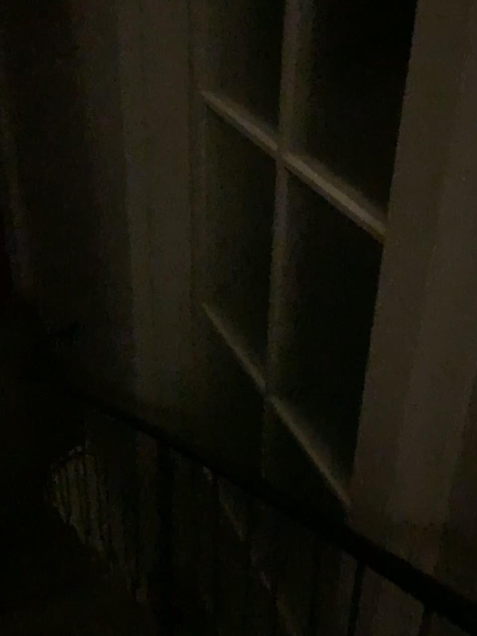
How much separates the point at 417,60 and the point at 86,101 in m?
2.40

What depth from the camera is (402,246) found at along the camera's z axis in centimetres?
146

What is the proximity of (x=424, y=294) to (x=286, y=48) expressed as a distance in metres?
0.92

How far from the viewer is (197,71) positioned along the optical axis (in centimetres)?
276

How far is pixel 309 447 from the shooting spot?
2.40 m

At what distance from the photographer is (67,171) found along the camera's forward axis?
421 centimetres

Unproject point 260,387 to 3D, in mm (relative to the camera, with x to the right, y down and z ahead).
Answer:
(77, 241, 2745)

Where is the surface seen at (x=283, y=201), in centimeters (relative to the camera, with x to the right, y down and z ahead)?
(13, -34, 229)

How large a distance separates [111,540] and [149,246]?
1217mm

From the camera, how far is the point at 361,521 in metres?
1.87

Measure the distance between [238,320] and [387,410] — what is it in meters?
1.63

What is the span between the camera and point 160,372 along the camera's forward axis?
350 centimetres

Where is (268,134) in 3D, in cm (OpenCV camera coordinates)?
(9, -56, 240)

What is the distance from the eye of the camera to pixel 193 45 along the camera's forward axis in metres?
2.71

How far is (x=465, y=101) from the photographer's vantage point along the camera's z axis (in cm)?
124

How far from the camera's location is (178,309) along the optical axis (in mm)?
3285
